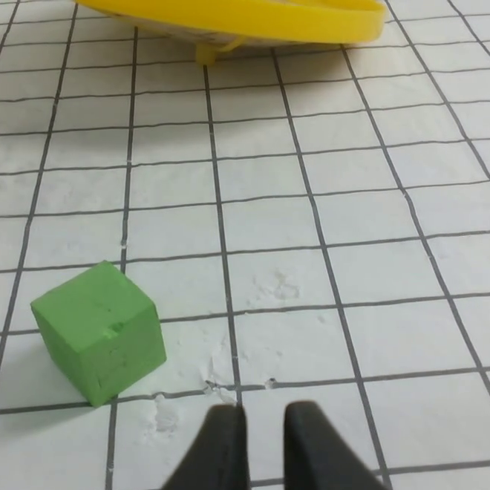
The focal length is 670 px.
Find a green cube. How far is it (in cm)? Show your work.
Position in the image: (97, 314)
Edges: (69, 280), (136, 381)
Span in pixels = √((136 - 69)² + (381 - 280)²) = 121 px
Real span ≈ 4.8 cm
Distance = focal length × real span / span in pixels = 670 × 4.8 / 121 = 26.6 cm
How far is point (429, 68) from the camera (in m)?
0.458
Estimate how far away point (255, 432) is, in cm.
25.4
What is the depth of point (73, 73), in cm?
47.1
